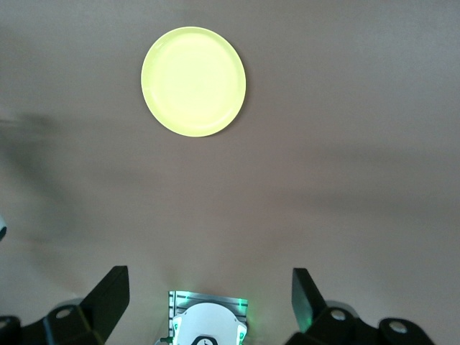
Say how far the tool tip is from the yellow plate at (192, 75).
40.7 cm
